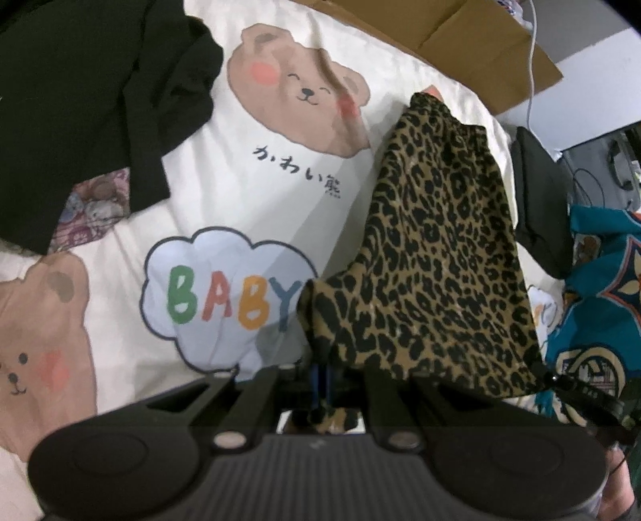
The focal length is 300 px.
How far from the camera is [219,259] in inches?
8.80

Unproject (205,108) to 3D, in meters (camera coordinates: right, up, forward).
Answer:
(-0.106, 0.160, 0.219)

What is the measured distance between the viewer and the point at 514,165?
1.335ft

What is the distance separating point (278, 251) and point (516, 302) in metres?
0.327

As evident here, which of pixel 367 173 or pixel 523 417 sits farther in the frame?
pixel 367 173

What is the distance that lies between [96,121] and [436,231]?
0.346 meters

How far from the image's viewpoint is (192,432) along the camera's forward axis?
59 mm

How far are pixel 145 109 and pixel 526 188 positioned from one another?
56.1 cm

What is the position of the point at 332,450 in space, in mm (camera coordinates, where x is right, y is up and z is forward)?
(2, -36, 56)

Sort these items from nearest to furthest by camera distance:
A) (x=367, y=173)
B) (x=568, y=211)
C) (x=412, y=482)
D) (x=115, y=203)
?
1. (x=412, y=482)
2. (x=115, y=203)
3. (x=367, y=173)
4. (x=568, y=211)

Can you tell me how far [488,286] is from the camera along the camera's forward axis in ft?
1.128

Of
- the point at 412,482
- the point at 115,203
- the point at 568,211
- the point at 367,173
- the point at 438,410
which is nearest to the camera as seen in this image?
the point at 412,482

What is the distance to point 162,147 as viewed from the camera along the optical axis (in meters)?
0.203

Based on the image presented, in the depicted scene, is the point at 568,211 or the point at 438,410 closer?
the point at 438,410

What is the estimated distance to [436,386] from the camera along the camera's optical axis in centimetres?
8.4

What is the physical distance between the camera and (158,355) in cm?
20.1

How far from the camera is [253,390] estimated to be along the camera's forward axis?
84 millimetres

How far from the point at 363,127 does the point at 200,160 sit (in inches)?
7.24

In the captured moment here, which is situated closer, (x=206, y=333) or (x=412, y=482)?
(x=412, y=482)

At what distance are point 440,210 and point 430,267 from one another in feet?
0.245

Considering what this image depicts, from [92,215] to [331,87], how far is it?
283mm

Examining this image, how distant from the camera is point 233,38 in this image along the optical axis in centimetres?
23.6

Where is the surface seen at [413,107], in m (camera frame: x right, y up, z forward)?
(0.111, 0.211, 0.294)
